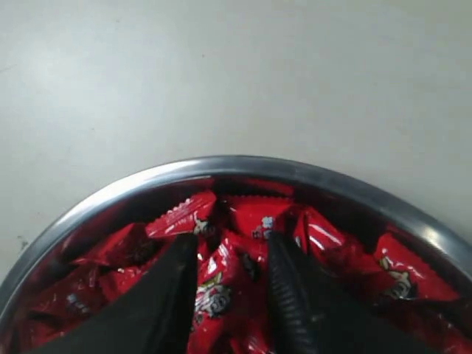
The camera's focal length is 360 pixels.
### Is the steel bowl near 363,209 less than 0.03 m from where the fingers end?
No

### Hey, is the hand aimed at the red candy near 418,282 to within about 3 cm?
No

